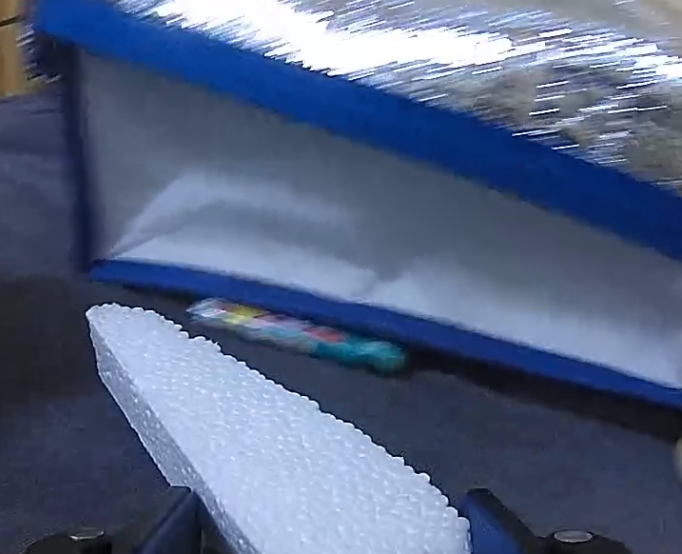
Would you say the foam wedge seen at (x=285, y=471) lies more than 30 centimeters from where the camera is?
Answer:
No
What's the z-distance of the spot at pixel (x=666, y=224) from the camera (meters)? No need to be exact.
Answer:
About 0.18 meters from the camera.
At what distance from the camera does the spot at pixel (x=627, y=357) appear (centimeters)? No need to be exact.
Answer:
About 21 centimeters from the camera.
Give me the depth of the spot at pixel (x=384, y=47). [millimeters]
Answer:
Its depth is about 197 millimeters.
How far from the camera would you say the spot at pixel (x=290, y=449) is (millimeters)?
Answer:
146 millimeters.
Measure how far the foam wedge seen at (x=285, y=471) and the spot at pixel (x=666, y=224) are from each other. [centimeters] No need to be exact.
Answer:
Roughly 12 centimeters.
